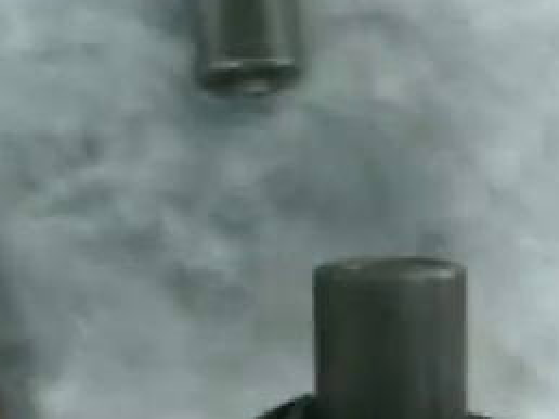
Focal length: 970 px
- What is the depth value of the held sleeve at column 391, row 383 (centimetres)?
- 11.2 cm
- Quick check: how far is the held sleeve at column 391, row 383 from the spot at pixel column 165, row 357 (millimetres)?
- 61 mm
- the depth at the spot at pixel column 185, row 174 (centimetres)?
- 17.0 cm
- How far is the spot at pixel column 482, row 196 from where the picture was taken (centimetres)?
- 16.8 cm
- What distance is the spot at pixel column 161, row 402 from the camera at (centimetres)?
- 16.3 cm
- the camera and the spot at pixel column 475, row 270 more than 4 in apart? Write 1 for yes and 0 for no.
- 1
